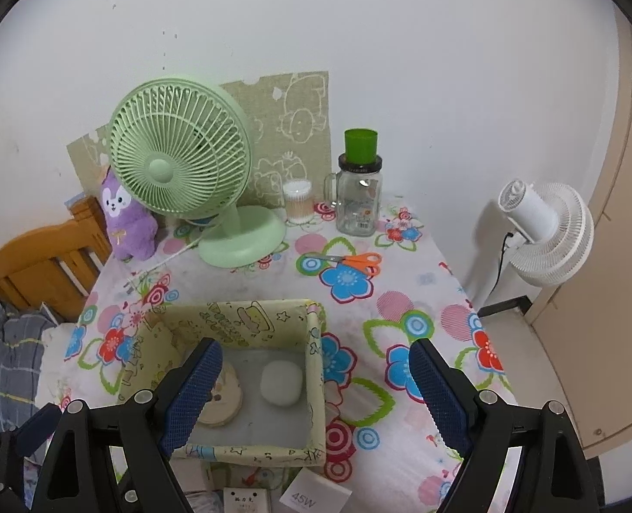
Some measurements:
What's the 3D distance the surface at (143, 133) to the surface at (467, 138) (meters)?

0.63 metres

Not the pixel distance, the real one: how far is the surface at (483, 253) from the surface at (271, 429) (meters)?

0.85 metres

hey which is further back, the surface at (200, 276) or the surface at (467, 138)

the surface at (467, 138)

